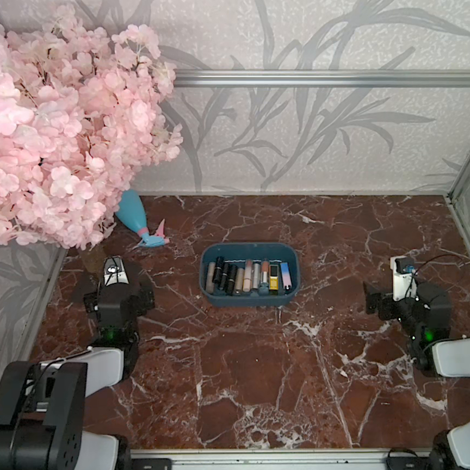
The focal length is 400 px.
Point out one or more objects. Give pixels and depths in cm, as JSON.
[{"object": "beige nude lipstick tube", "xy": [209, 287], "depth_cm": 100.6}, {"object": "dark square tree base", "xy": [90, 291], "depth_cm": 85.4}, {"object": "pink cherry blossom tree crown", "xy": [59, 158], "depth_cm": 64.8}]
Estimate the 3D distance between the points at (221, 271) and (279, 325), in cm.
20.1
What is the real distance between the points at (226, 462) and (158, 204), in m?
0.72
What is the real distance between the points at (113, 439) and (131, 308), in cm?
21.1
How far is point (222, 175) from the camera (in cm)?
122.9
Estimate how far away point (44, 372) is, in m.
0.50
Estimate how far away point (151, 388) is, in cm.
86.7
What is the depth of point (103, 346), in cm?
68.5
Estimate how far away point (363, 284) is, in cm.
92.9
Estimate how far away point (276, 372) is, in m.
0.89
